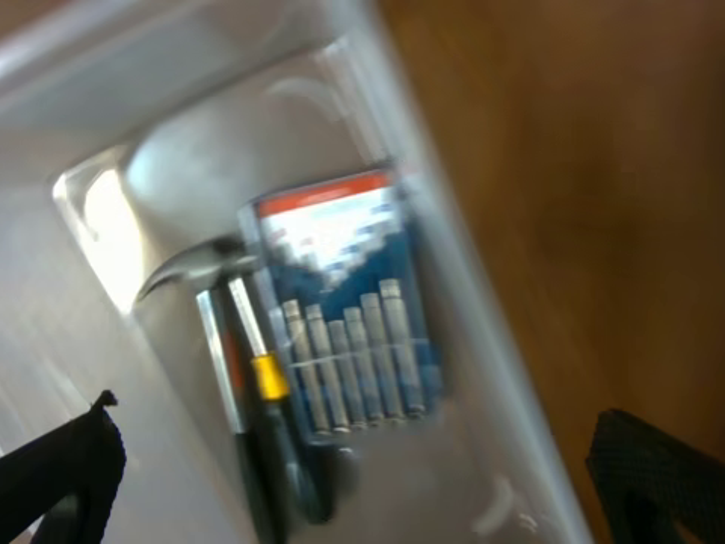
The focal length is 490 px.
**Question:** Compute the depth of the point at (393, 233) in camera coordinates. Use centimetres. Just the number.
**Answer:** 25.2

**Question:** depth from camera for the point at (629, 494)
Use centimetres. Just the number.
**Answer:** 8.1

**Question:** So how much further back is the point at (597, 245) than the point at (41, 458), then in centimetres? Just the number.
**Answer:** 18.3

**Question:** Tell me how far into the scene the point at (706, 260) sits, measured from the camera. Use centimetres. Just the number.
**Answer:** 25.8

